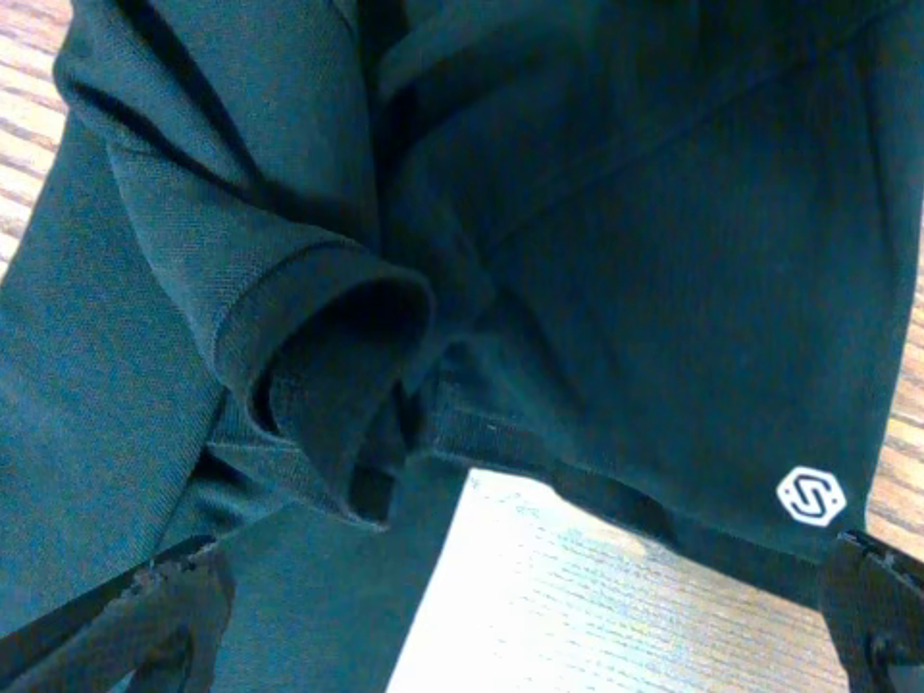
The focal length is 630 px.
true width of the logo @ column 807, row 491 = 0.019 m
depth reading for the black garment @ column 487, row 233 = 0.176 m
